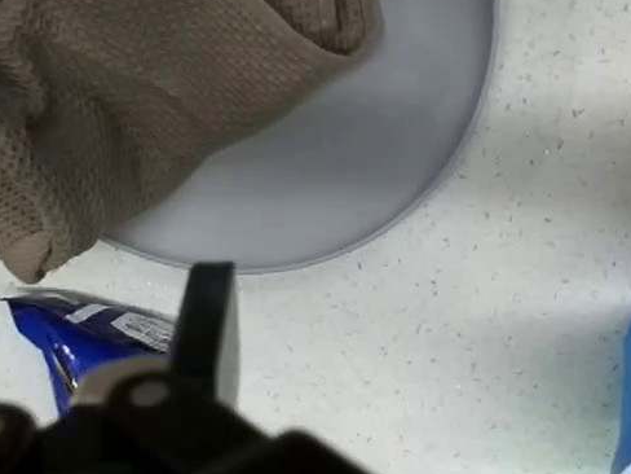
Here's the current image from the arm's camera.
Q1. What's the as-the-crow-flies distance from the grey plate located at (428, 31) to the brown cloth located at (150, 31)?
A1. Approximately 119 millimeters.

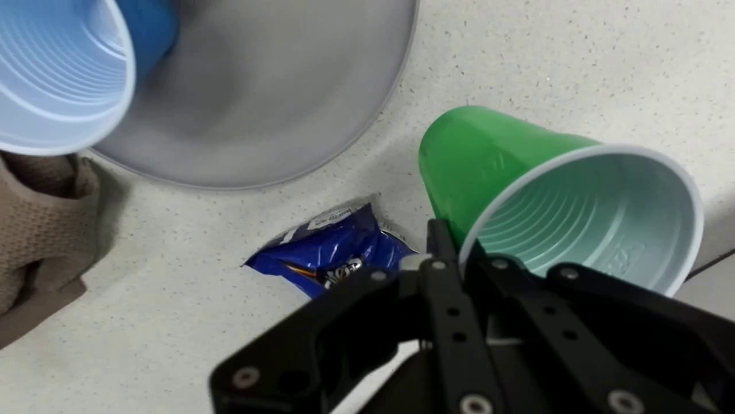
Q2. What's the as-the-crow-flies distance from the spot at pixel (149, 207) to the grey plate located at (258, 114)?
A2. Approximately 119 millimeters.

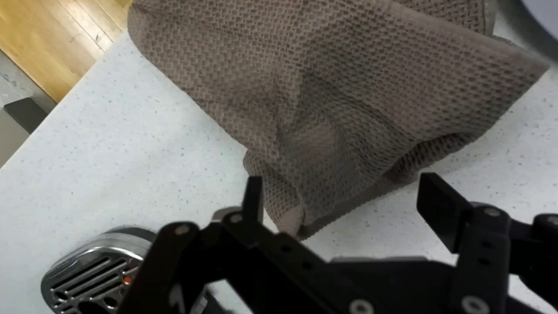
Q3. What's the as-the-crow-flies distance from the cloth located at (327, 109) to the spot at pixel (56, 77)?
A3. Approximately 1571 millimeters.

